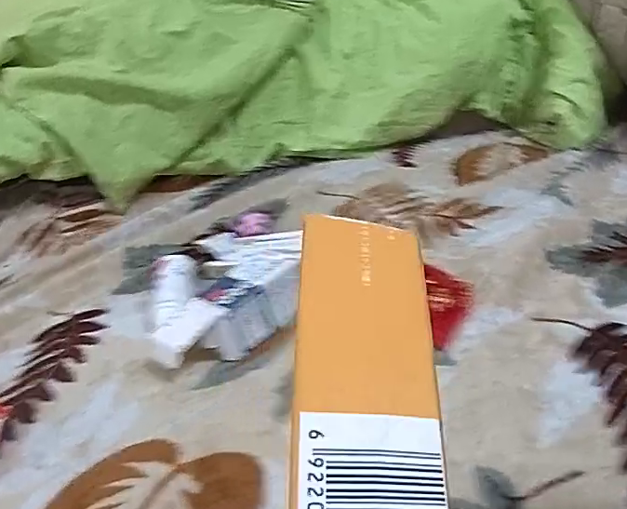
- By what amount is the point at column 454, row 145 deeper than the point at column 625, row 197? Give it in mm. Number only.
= 176
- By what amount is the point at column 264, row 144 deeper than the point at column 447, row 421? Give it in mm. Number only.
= 411
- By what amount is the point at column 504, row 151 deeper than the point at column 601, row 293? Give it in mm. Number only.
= 298
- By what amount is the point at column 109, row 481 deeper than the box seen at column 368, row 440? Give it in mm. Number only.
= 183
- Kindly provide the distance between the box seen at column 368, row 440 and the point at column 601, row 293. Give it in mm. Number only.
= 352
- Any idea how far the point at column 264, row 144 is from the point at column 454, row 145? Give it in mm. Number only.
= 232
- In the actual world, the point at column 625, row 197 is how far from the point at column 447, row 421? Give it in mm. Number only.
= 379
